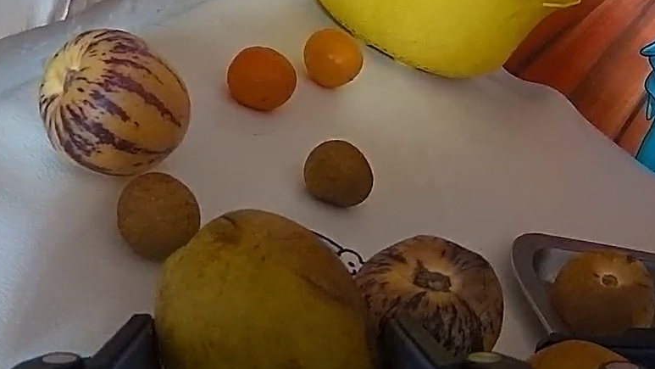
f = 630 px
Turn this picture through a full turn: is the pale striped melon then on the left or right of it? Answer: left
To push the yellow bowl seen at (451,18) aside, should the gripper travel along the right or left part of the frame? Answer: right
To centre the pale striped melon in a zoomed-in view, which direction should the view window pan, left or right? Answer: left
